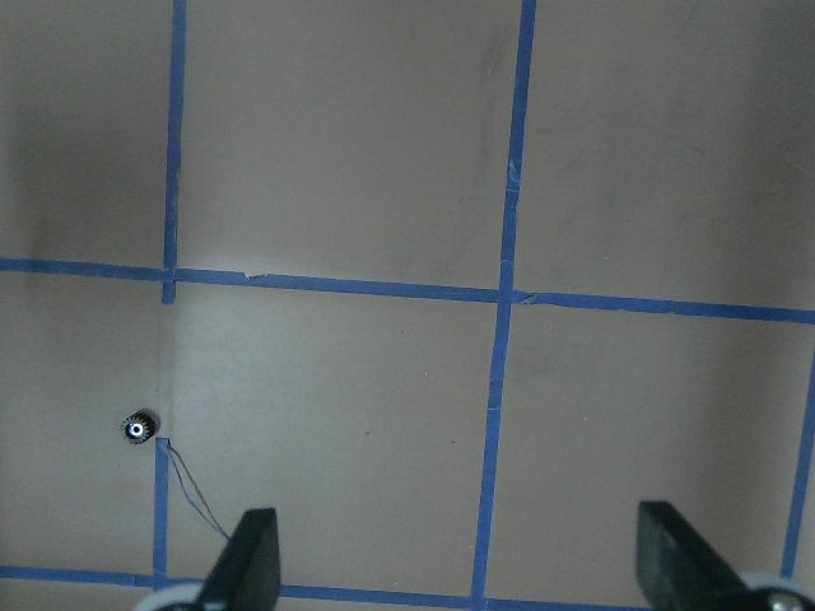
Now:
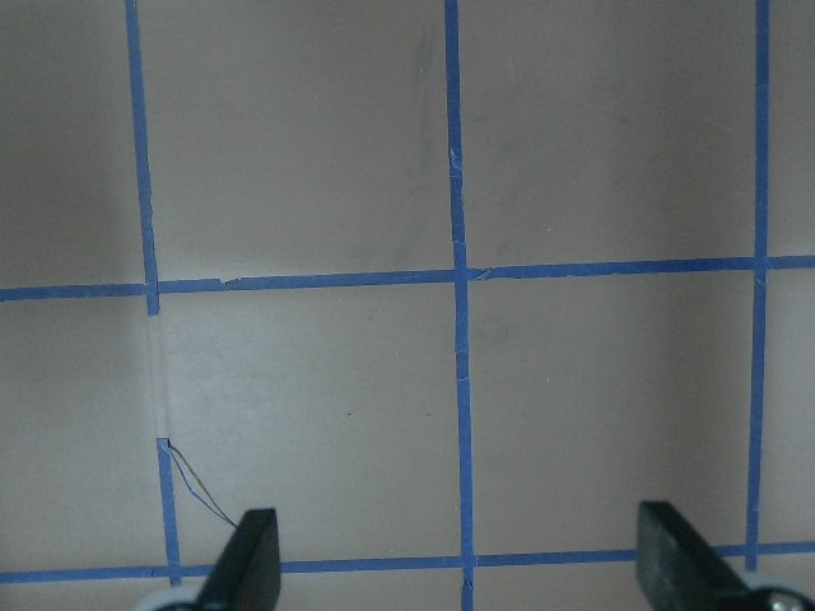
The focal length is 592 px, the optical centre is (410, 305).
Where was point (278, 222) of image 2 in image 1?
[314, 218]
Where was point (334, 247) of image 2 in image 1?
[372, 252]
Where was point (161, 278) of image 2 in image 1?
[180, 265]
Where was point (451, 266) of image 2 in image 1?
[496, 286]
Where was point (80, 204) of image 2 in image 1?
[102, 175]
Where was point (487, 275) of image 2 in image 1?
[533, 300]
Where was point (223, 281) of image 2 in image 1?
[247, 276]
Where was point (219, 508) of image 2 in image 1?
[215, 519]
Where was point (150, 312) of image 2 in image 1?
[165, 300]
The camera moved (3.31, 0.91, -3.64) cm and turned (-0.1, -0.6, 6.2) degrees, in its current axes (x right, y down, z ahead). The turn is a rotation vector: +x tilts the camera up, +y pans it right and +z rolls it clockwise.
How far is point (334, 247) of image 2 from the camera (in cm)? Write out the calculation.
Same point in image 1: (372, 252)
Lens distortion: small
Without the rotation = (372, 252) rotated by (0.1, 0.6, -6.2) degrees = (373, 255)
Parallax in x = 373 - 334 = 39 px
Pixels from centre = 373 - 410 = -37 px
Depth = (focal length × move right - pixels from centre × move ahead) / parallax = (592 × 3.31 - (-37) × (-3.64)) / 39 = (1959.52 - 134.68) / 39 = 1824.84 / 39 = 46.8 cm
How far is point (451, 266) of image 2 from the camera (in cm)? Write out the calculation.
Same point in image 1: (496, 286)
Lens distortion: small
Without the rotation = (496, 286) rotated by (0.1, 0.6, -6.2) degrees = (500, 275)
Parallax in x = 500 - 451 = 49 px
Pixels from centre = 500 - 410 = 90 px
Depth = (focal length × move right - pixels from centre × move ahead) / parallax = (592 × 3.31 - 90 × (-3.64)) / 49 = (1959.52 - (-327.6)) / 49 = 2287.12 / 49 = 46.7 cm
